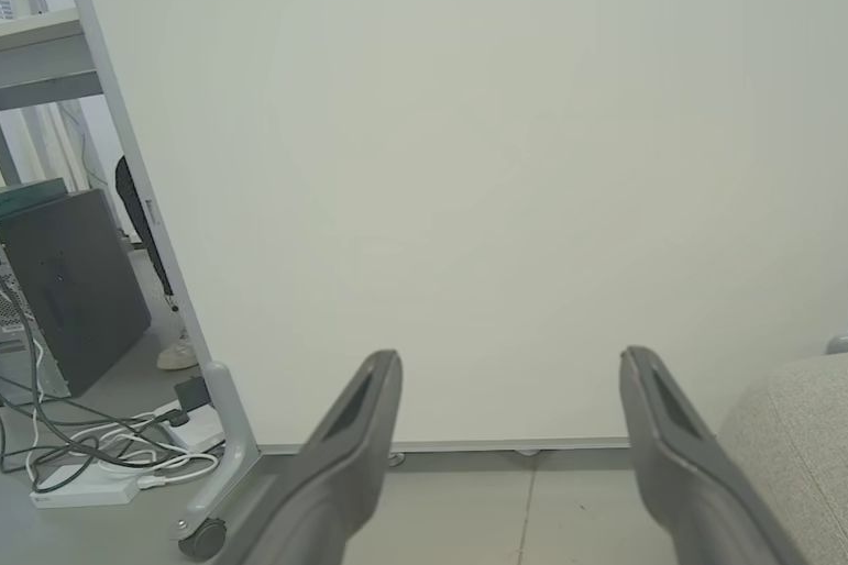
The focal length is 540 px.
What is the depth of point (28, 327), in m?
1.09
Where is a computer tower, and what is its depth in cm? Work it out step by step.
Pixel: (51, 244)
Edges: (9, 215), (80, 393)
Size in the image = sqrt((80 - 9)^2 + (393 - 215)^2) = 192 px
Physical size: about 44.8 cm
Depth = focal length * physical size / size in the image = 540 * 44.8 / 192 = 126.0 cm
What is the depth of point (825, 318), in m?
0.71
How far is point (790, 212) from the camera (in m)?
0.67
